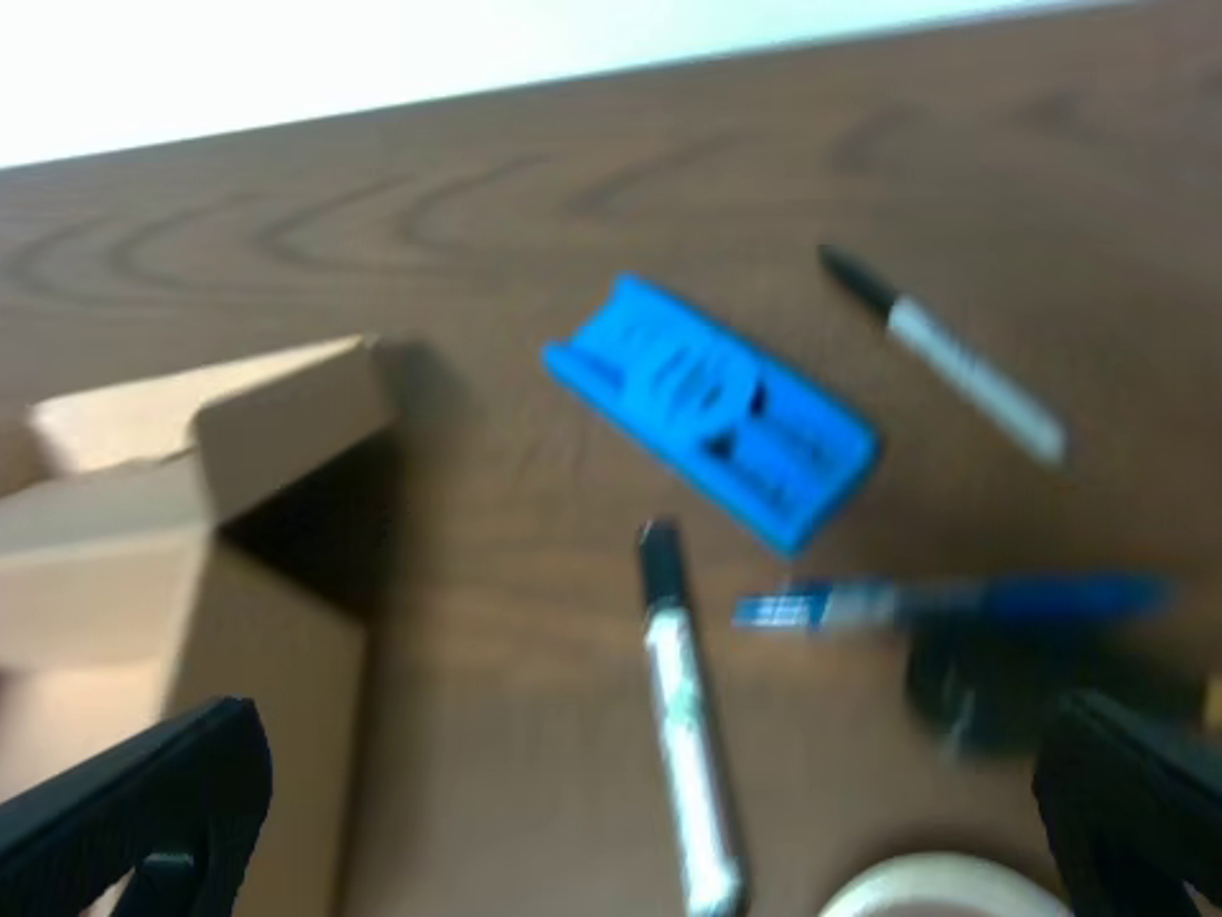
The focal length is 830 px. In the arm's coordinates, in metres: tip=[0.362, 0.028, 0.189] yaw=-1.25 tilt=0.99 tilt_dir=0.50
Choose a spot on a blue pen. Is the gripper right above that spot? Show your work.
Blue pen: pixel (953, 604)
Spot straight below the gripper: (803, 881)
Error right in the picture ≈ 0.059 m
Error up in the picture ≈ 0.085 m
Picture right, in the arm's axes = (cos(yaw), sin(yaw)) = (cos(-1.25), sin(-1.25)) = (0.315, -0.949)
Picture up, in the arm's axes = (-sin(yaw), cos(yaw)) = (0.949, 0.315)
Move = error right × picture right + error up × picture up = 0.059 × (0.315, -0.949) + 0.085 × (0.949, 0.315) = (0.099, -0.029) m
Goal = tip + move = (0.362, 0.028) + (0.099, -0.029) = (0.461, -0.001) m
Distance to move = √(0.099² + (-0.029)²) = 0.103 m
Lined up (within 0.02 m)? 0.103 ≥ 0.02, so no
